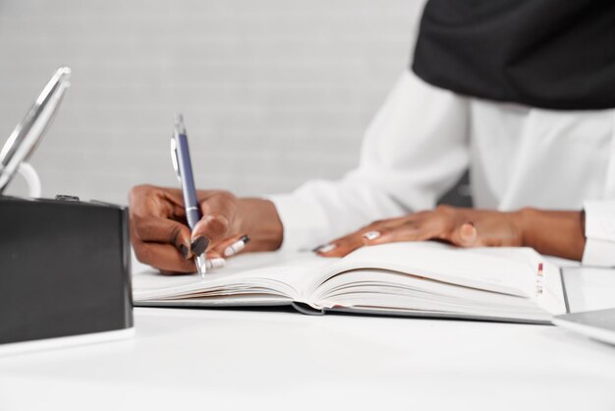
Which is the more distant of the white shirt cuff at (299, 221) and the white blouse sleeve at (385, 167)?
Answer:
white blouse sleeve
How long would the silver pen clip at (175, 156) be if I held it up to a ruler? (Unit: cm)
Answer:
3.8
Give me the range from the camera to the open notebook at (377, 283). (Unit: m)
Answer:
0.770
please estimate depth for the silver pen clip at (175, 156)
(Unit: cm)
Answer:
87.9
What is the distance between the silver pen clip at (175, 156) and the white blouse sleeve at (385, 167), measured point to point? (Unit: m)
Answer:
0.459
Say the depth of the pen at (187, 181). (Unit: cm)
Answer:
87.0
